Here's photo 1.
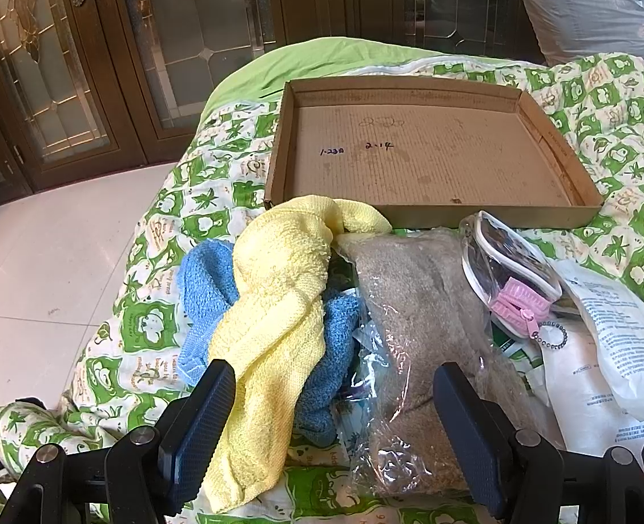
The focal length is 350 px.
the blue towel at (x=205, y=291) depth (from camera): 20.5 centimetres
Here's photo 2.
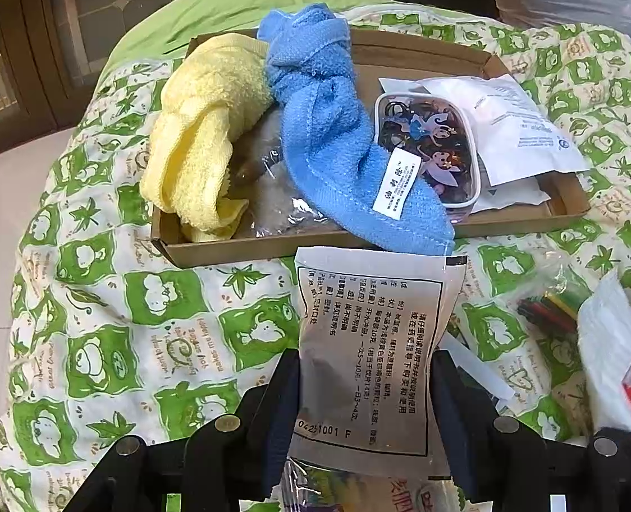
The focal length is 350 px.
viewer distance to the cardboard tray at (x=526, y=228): 21.7 centimetres
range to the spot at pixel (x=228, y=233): 18.2 centimetres
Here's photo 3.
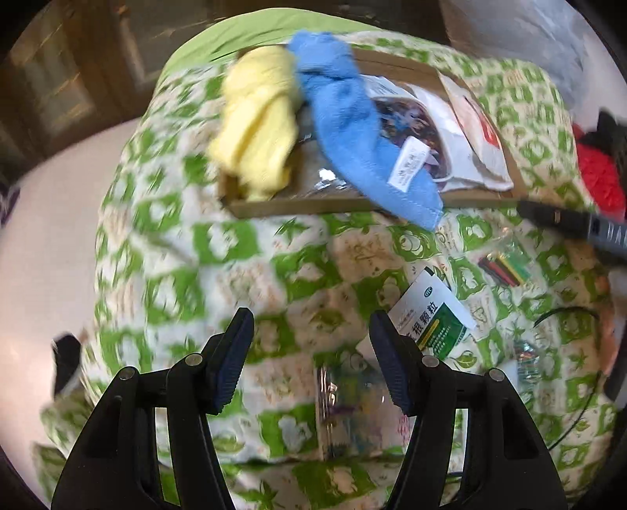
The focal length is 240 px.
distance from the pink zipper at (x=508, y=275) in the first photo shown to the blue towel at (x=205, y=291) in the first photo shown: 17.5 centimetres
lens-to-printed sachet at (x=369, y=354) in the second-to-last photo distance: 11.1 centimetres
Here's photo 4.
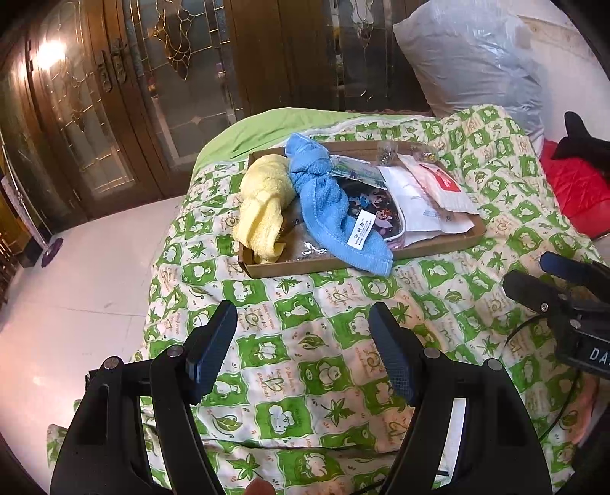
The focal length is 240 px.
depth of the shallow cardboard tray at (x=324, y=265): 24.2 centimetres
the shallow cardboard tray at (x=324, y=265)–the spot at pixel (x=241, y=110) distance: 102.5 centimetres
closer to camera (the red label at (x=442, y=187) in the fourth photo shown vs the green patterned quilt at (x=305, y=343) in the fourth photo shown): The green patterned quilt
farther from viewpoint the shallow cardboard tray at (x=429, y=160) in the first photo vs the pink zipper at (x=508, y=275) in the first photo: The shallow cardboard tray
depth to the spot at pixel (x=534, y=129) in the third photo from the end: 19.8 centimetres
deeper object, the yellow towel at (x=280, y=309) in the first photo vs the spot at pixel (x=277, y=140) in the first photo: The spot at pixel (x=277, y=140) in the first photo
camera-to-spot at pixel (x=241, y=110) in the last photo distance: 95.1 centimetres
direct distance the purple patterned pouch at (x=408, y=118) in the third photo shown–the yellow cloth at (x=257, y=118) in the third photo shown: 14.1 centimetres
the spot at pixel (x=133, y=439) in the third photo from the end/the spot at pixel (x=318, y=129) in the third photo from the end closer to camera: The spot at pixel (x=133, y=439) in the third photo from the end
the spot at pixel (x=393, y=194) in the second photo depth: 17.2 centimetres
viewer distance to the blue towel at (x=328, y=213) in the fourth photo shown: 24.4 centimetres
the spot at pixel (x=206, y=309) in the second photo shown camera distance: 17.9 centimetres
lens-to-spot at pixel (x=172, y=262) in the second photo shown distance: 18.6 centimetres
